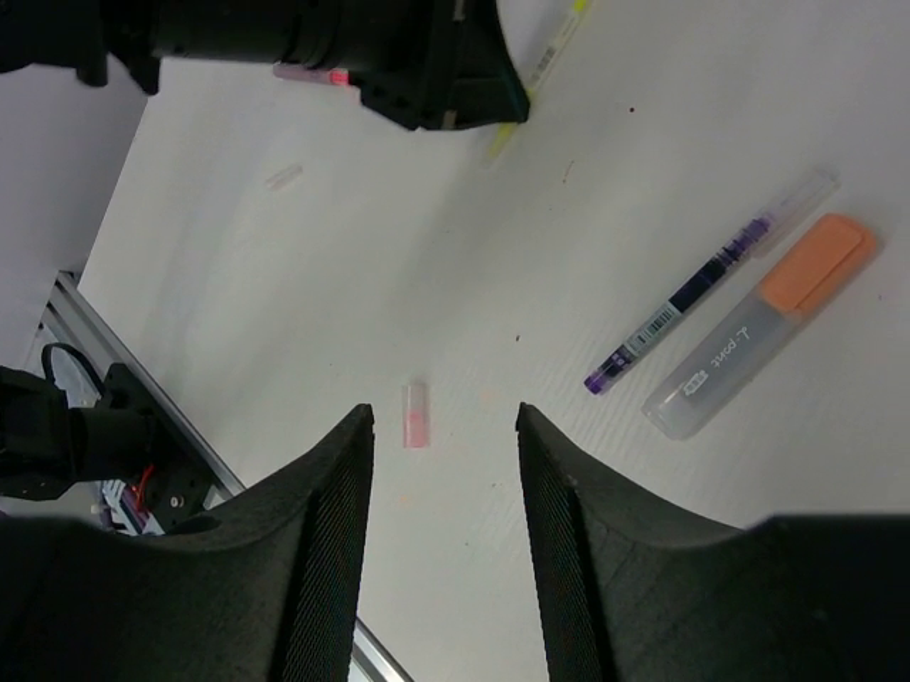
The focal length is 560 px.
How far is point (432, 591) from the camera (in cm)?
32.3
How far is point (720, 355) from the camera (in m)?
0.25
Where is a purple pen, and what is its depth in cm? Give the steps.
Location: (791, 209)
Endpoints: (586, 385), (831, 174)
Size in the image = √((831 - 586)² + (385 - 174)²) = 323 px
Actual size ≈ 14.2 cm
Distance = focal length × actual size / size in the image = 560 × 14.2 / 323 = 24.6 cm
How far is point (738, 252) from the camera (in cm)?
25.1
